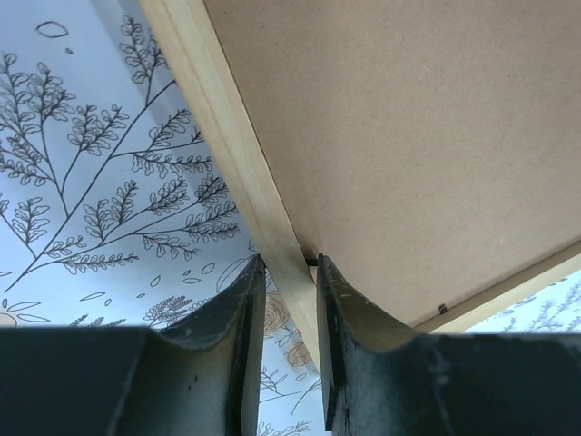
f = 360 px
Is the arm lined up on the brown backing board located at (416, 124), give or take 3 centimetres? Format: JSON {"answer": false}
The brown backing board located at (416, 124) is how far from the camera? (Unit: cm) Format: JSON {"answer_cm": 14}
